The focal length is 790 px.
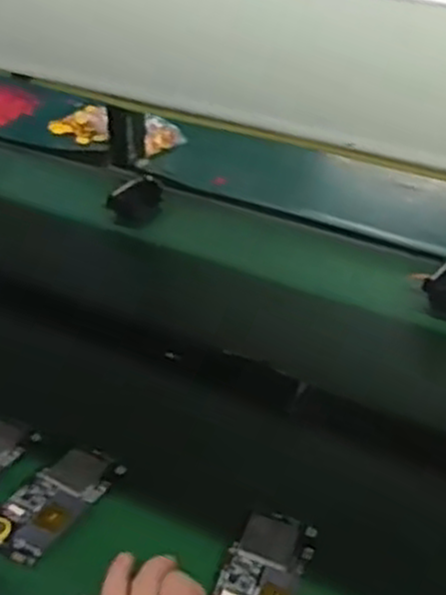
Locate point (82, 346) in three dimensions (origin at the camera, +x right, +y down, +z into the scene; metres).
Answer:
(-0.243, 0.086, 1.384)

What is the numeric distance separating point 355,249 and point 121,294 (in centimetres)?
53.9

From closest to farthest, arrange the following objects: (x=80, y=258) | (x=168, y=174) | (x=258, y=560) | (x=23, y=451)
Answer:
(x=258, y=560)
(x=23, y=451)
(x=168, y=174)
(x=80, y=258)

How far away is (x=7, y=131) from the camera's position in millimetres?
1300

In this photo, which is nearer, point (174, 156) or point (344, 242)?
point (344, 242)

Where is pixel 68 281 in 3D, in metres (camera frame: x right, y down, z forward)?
(-0.257, -0.027, 1.338)

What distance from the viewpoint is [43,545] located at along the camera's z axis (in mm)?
637

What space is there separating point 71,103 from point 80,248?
289 millimetres

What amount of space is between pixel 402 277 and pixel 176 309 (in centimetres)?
55.0

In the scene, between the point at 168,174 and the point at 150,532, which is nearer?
the point at 150,532

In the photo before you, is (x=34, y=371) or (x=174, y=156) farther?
(x=34, y=371)

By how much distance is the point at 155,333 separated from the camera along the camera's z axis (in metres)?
1.423

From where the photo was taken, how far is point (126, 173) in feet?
3.881

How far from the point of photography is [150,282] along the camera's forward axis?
54.83 inches

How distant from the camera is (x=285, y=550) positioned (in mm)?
622

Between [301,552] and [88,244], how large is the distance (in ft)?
2.669

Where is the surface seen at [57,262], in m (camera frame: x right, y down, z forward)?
(-0.270, -0.058, 1.310)

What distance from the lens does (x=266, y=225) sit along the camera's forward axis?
41.08 inches

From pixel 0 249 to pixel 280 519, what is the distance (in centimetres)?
76.1

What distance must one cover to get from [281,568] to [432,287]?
0.412m

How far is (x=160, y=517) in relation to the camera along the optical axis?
0.654m

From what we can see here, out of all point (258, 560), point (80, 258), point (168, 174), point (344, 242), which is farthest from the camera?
point (80, 258)

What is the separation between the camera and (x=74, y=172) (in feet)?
3.963
